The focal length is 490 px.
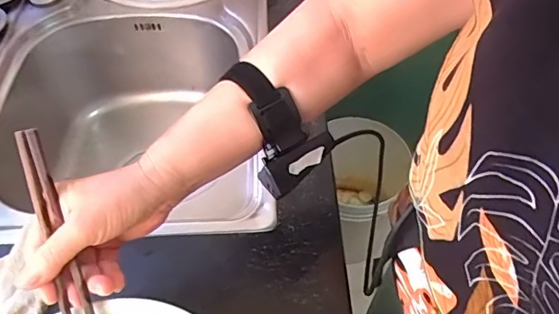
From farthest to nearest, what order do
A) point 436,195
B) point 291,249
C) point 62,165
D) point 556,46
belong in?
point 62,165, point 291,249, point 436,195, point 556,46

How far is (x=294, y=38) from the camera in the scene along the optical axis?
399mm

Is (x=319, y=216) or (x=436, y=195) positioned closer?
(x=436, y=195)

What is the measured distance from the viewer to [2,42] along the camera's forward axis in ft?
2.144

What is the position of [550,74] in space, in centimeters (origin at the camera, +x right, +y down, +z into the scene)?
(11.3, -3.5, 20.1)

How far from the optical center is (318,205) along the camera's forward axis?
528mm

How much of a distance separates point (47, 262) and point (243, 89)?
0.640ft

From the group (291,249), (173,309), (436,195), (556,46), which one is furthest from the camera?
(291,249)

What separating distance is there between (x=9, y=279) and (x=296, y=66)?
329 millimetres

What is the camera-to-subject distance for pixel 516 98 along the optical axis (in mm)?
215

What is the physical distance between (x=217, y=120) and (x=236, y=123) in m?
0.015

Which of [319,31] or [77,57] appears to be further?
[77,57]

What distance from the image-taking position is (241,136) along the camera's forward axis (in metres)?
0.397

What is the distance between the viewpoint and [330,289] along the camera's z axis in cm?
46.7

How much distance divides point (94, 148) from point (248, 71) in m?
0.499

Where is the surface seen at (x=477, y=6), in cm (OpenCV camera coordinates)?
(10.5, -7.9, 25.5)

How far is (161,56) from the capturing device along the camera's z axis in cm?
85.8

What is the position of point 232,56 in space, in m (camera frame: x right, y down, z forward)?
(-0.075, -0.163, 0.793)

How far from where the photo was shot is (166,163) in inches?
15.09

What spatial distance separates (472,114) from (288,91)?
18.3 cm

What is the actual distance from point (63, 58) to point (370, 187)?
923 mm

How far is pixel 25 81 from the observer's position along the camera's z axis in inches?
30.79

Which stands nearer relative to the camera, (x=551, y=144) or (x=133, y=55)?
(x=551, y=144)
